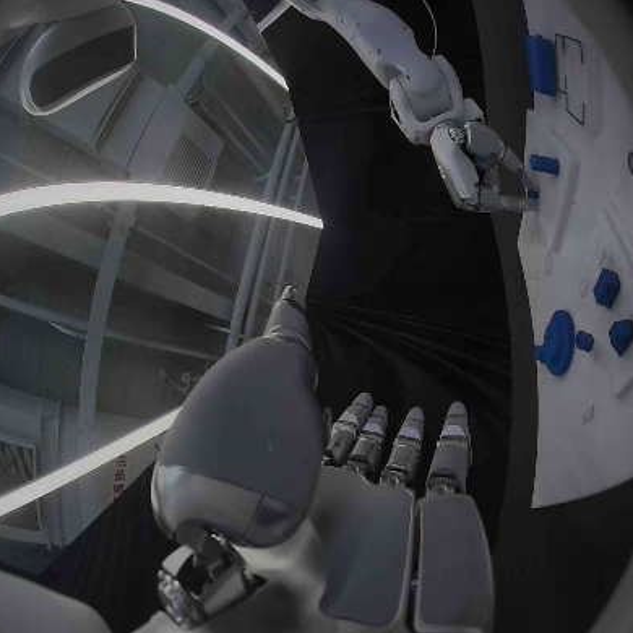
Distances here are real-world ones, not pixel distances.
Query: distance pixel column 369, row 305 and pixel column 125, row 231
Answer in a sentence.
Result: They're about 2252 mm apart.
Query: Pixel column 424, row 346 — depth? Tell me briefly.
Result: About 1032 mm from the camera.
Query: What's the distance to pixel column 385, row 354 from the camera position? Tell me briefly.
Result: Somewhere near 1111 mm.
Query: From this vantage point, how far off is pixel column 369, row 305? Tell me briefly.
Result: 1391 mm from the camera.
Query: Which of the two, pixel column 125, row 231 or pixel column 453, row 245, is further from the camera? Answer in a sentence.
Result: I'd go with pixel column 125, row 231.
